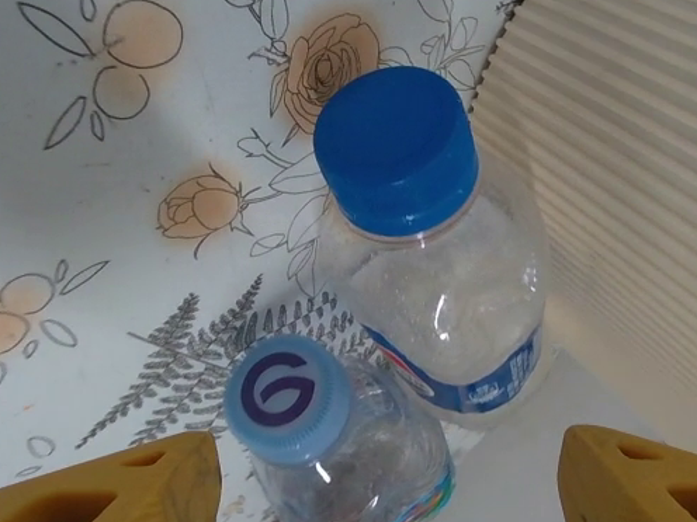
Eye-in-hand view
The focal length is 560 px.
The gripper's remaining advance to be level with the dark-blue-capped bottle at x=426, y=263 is 2 in.
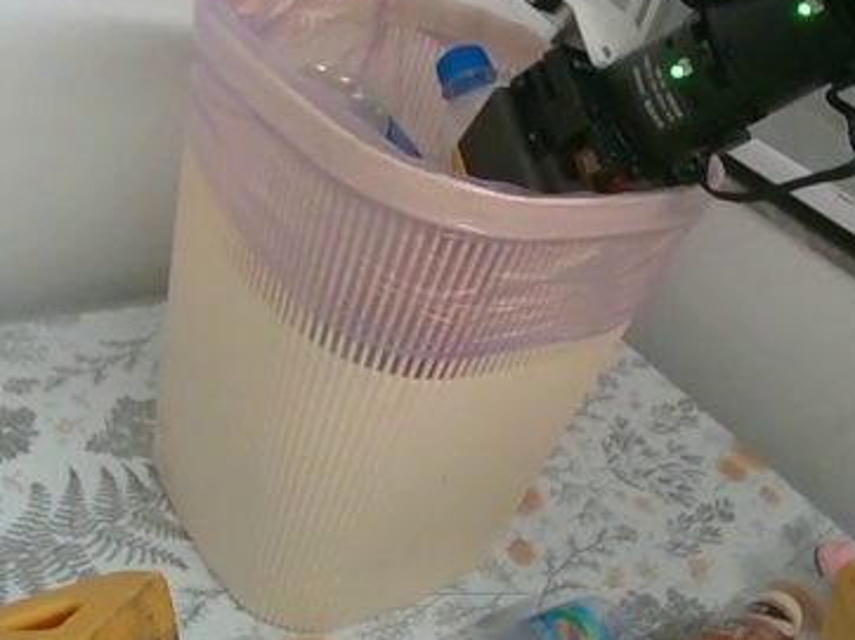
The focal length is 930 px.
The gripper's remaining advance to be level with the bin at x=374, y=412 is 12 in.
